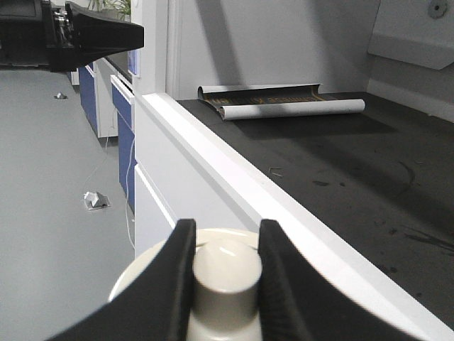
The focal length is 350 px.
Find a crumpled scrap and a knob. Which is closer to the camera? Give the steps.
Crumpled scrap: pixel (93, 200), depth: about 191.5 cm
Knob: pixel (227, 280), depth: about 10.2 cm
Comparison: 10.2 < 191.5
Answer: knob
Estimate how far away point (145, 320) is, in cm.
6.3
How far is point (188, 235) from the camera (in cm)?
10.2
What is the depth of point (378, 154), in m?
0.734
